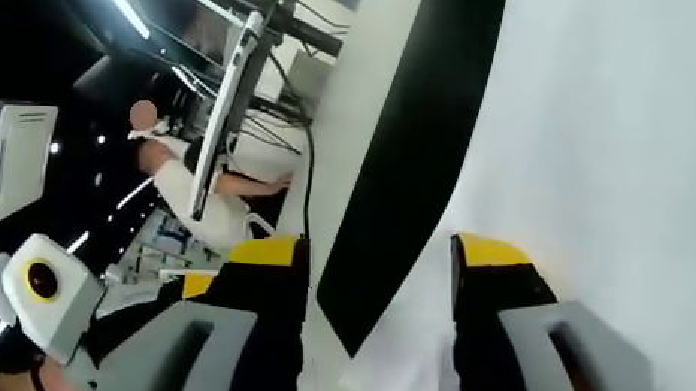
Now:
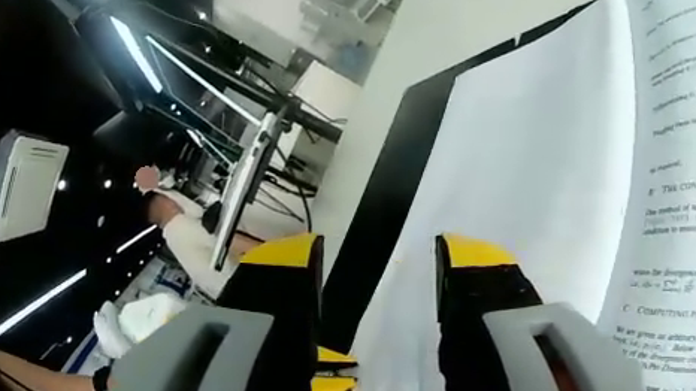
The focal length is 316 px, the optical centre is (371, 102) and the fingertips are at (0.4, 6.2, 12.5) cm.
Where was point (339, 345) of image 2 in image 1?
[365, 327]
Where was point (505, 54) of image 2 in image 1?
out of view
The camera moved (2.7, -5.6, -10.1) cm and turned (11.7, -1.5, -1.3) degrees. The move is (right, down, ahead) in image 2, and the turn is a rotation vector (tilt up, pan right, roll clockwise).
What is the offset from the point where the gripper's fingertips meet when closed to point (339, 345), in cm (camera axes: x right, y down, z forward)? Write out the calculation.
Match in image 1: (365, 327)
Lens distortion: too large to triangulate
Estimated depth ≈ 21.8 cm
Right of the camera ≈ -2.8 cm
Down from the camera ≈ 21.5 cm
Offset = (right, down, depth) - fingertips = (-2.8, 21.5, 21.8) - (0.4, 6.2, 12.5) = (-3.2, 15.3, 9.3) cm
Between the fingers? no
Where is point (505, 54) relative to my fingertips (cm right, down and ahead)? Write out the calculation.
Match in image 1: out of view, so can't triangulate
Estimated depth ≈ 24.1 cm
Right of the camera ≈ 11.0 cm
Down from the camera ≈ -4.0 cm
Offset = (right, down, depth) - fingertips = (11.0, -4.0, 24.1) - (0.4, 6.2, 12.5) = (10.6, -10.2, 11.6) cm
Between the fingers? no
